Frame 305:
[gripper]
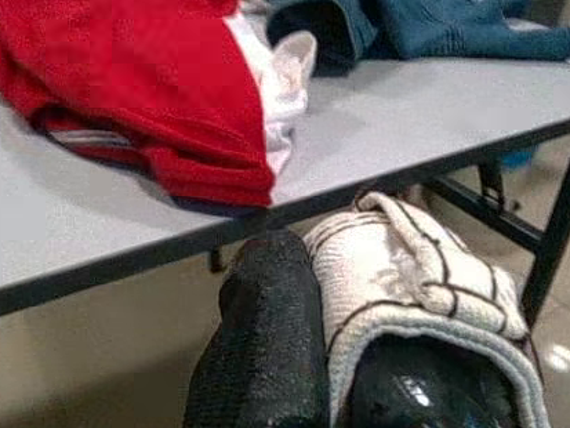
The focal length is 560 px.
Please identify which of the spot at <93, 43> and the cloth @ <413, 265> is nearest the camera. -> the cloth @ <413, 265>
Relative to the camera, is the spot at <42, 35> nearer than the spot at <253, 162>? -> no
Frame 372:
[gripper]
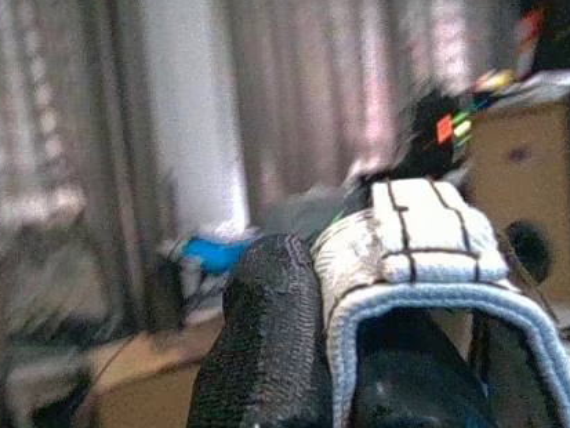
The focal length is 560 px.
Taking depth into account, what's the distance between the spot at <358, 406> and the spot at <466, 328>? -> approx. 1.9 centimeters
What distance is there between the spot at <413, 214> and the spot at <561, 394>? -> approx. 2.8 centimeters
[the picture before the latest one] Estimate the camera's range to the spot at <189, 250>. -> approx. 30.0 centimeters
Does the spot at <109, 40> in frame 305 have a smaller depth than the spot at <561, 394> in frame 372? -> no
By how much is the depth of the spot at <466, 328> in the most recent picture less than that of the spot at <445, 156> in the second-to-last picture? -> 31.4 centimeters
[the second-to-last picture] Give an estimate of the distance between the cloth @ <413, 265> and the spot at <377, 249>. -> approx. 0.8 centimeters
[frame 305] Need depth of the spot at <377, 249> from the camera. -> approx. 7.9 centimeters
